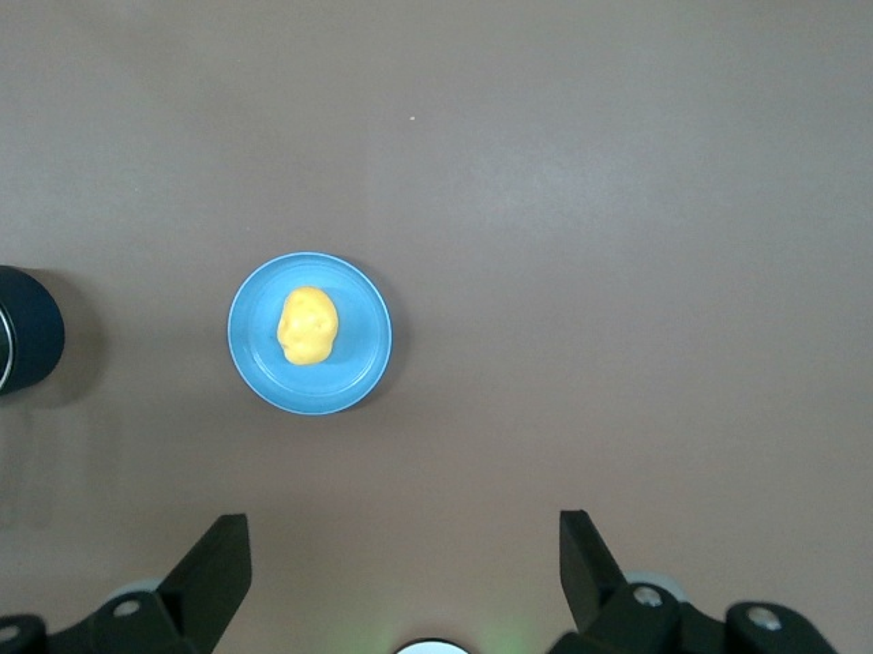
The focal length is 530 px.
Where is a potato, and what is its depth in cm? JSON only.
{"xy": [310, 327], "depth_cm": 59.5}
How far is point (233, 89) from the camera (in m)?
0.61
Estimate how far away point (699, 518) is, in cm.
67.2
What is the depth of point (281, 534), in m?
0.69
